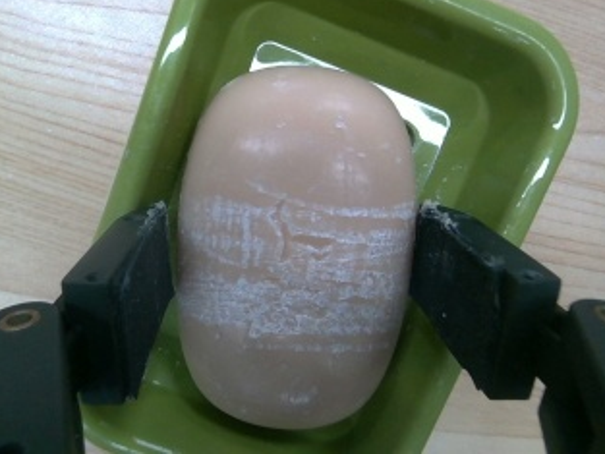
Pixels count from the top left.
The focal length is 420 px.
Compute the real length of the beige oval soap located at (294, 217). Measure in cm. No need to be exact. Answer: Approx. 8cm
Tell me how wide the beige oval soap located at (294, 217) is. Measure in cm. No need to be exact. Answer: Approx. 5cm
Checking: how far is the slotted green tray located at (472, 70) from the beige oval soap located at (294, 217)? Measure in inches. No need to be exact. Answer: Approx. 3in
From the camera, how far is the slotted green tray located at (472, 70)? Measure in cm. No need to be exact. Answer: Approx. 11cm
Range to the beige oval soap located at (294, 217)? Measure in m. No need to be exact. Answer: Approx. 0.08m
